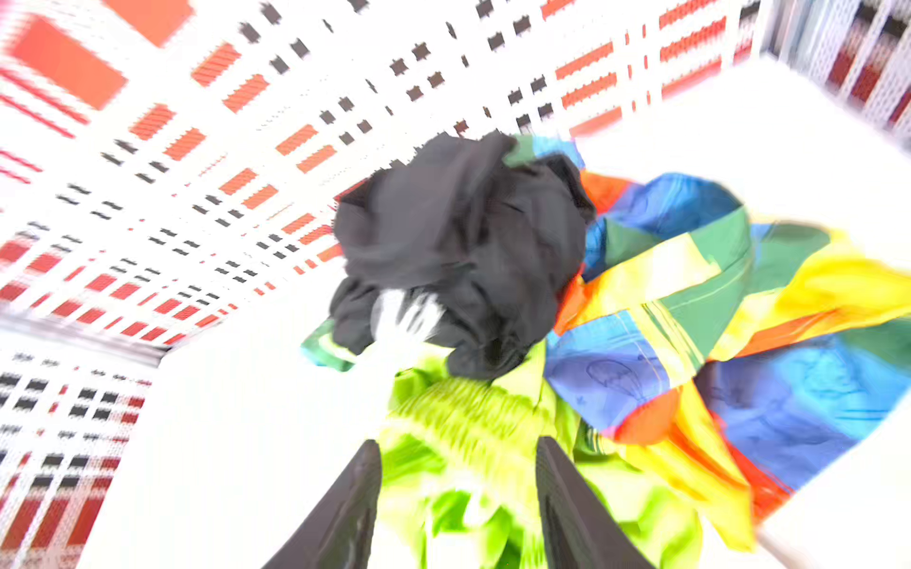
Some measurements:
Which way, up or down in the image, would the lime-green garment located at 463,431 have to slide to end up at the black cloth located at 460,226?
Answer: Up
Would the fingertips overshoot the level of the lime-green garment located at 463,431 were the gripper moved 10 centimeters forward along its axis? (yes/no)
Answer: Yes
